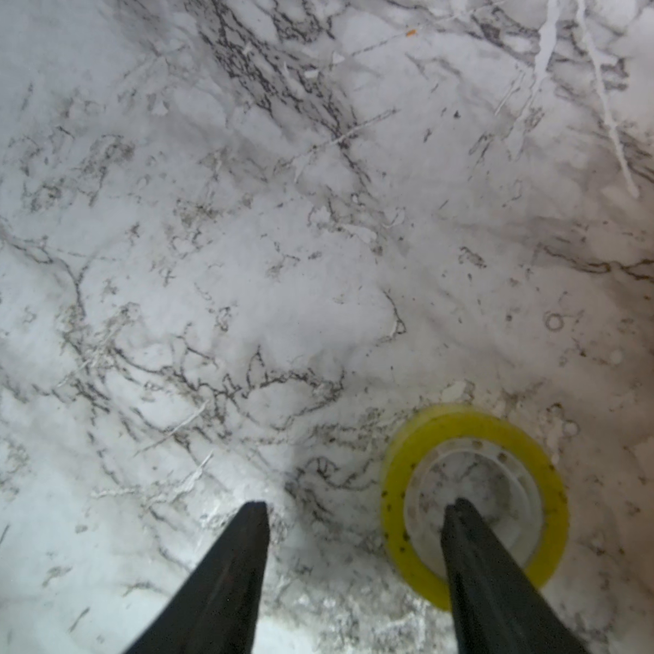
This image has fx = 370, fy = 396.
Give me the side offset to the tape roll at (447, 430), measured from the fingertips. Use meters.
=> Looks like 0.024m to the right.
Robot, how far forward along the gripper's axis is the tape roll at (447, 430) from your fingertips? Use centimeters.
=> Something like 1.6cm.
